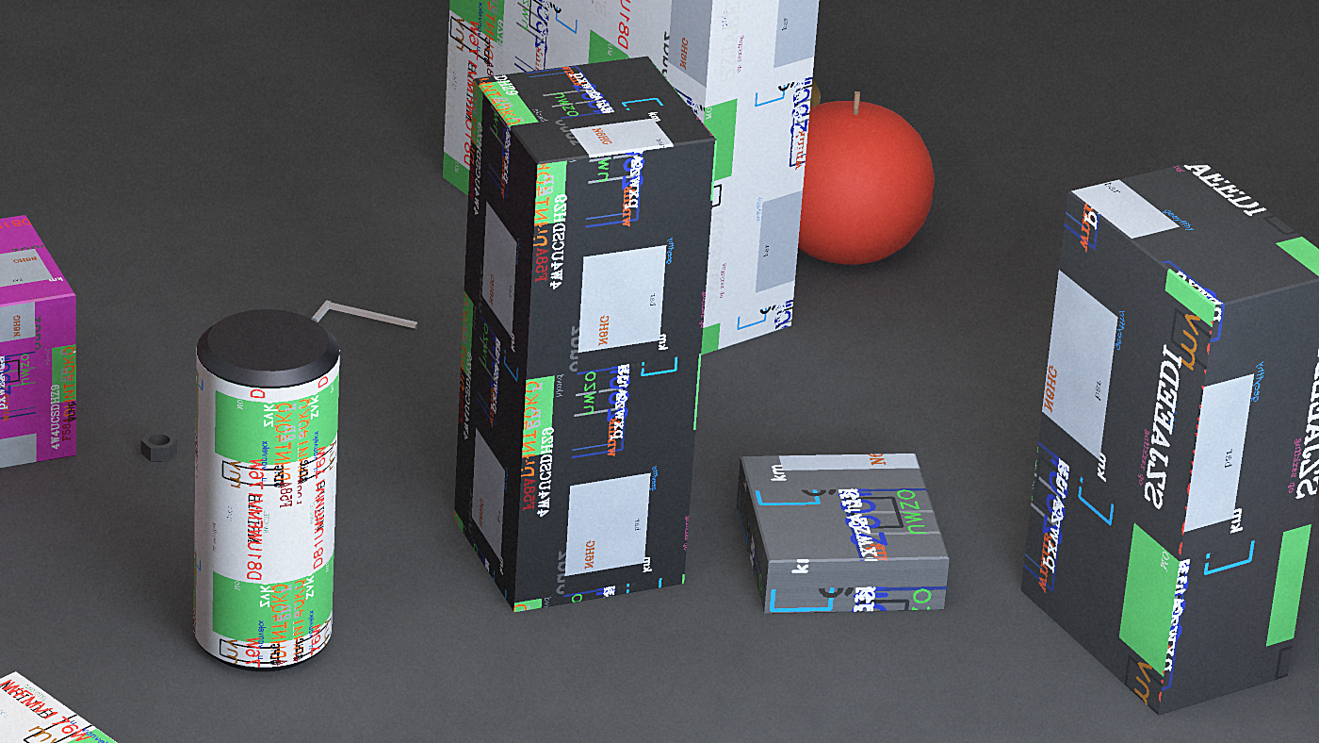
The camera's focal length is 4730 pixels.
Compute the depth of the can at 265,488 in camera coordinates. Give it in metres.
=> I'd say 1.76 m.
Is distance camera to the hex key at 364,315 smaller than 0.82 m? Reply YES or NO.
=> NO
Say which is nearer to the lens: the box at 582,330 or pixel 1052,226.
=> The box at 582,330, I think.
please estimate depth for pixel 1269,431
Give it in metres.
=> 1.77 m.
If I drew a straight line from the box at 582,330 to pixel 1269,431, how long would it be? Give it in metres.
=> Roughly 0.26 m.
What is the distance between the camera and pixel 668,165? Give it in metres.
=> It's about 1.77 m away.
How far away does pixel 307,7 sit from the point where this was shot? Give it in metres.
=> Estimated at 2.29 m.
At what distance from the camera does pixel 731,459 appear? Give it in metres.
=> Maybe 1.96 m.
